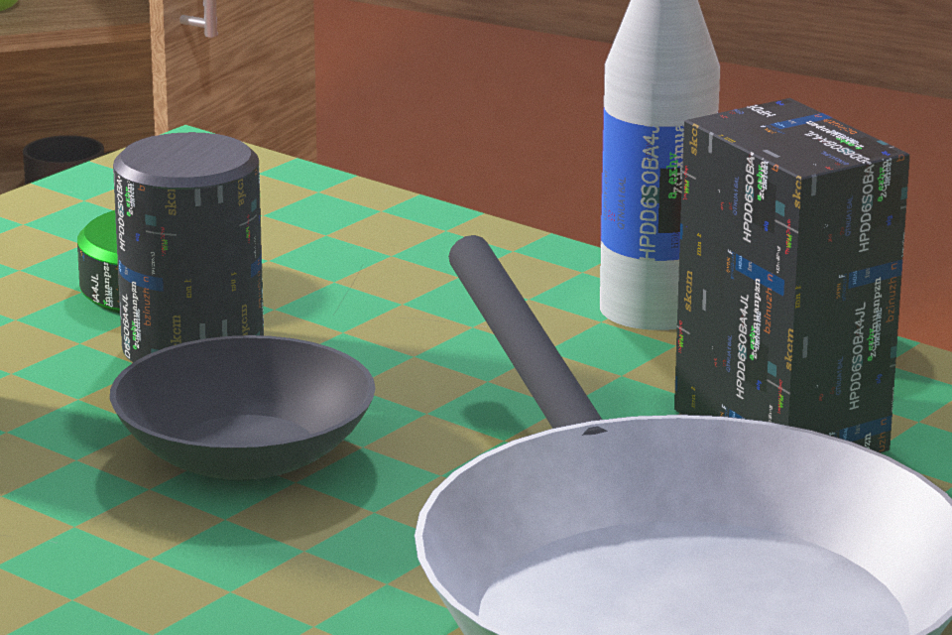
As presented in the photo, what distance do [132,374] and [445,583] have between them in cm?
25.8

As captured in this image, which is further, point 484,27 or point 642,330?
point 484,27

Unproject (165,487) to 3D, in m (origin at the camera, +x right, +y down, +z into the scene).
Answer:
(-0.147, 0.081, 1.379)

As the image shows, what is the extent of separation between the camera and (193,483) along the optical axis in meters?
1.38

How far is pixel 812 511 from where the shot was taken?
4.346ft

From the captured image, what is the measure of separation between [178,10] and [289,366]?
1.15m

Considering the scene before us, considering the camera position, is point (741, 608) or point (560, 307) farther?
point (560, 307)

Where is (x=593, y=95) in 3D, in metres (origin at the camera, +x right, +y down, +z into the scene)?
(0.163, -0.307, 4.031)

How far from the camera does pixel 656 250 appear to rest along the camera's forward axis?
1532 millimetres

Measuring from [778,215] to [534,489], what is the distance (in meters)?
0.17

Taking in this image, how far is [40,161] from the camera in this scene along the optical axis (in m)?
2.80

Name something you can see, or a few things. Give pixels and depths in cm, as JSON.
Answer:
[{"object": "can", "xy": [187, 240], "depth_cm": 145.7}, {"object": "box", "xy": [790, 272], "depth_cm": 134.7}]

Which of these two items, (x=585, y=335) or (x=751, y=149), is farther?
(x=585, y=335)

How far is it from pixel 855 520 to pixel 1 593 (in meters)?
0.38

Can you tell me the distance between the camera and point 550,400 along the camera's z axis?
4.474 feet

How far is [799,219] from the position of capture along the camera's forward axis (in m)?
1.33

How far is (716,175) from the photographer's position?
4.538ft

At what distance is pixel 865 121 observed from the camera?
3939 millimetres
